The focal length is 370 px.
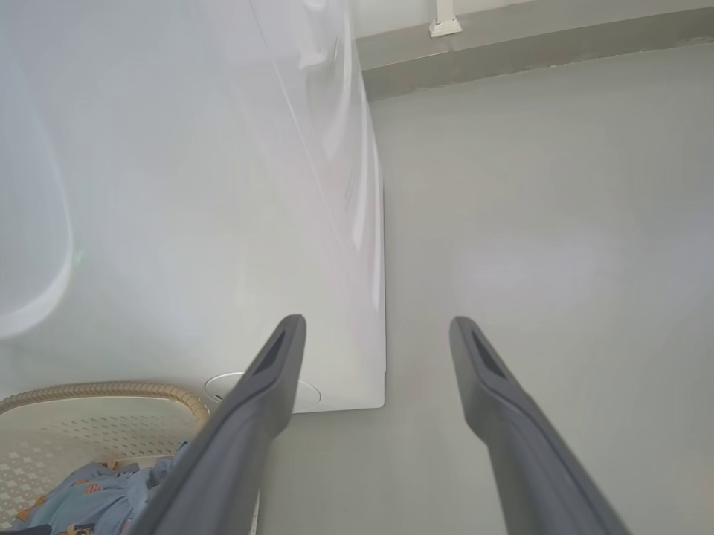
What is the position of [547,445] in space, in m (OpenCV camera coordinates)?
(0.034, 0.032, 0.061)

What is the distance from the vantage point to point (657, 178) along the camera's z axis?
1.726 ft

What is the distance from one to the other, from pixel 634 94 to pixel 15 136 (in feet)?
2.949

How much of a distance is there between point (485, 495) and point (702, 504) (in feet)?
0.581

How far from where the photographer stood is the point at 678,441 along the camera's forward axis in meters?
0.302

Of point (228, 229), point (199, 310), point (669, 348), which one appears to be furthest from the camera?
point (669, 348)

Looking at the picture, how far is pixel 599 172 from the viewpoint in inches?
22.24

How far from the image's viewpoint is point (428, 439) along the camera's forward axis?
36.1 cm

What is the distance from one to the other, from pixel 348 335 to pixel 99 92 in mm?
196

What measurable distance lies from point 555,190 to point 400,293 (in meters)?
0.299

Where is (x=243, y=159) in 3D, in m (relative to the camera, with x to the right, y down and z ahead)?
(-0.049, -0.047, 0.163)

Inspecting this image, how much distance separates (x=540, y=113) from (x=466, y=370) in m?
0.787

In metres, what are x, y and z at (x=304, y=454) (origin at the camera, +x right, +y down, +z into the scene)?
(-0.058, 0.206, 0.383)

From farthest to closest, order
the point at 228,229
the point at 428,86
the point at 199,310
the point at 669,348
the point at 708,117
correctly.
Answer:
1. the point at 428,86
2. the point at 708,117
3. the point at 669,348
4. the point at 199,310
5. the point at 228,229

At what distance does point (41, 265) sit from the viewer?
0.238 m

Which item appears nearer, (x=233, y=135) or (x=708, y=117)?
(x=233, y=135)

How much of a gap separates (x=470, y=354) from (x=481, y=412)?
0.047 feet

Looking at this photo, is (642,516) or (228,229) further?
(642,516)

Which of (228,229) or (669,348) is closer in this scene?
(228,229)

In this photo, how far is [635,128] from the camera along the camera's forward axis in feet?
2.022

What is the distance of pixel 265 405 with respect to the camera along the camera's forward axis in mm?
75

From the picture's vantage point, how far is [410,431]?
0.371 m

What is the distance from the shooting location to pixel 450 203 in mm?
602
